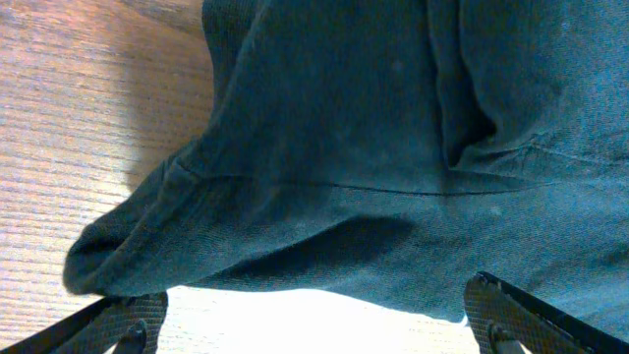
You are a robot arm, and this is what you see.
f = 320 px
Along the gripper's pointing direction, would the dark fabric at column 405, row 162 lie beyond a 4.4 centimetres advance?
no
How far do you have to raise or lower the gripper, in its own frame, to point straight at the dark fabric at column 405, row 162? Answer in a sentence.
In gripper coordinates, the vertical correction needed to align with the dark fabric at column 405, row 162 is 2.7 centimetres up.
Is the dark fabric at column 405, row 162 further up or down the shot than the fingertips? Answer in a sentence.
In the shot, the dark fabric at column 405, row 162 appears further up.
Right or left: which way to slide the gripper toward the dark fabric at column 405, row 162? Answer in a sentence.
To reach the dark fabric at column 405, row 162, the hand has to go right.
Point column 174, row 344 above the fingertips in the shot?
No.
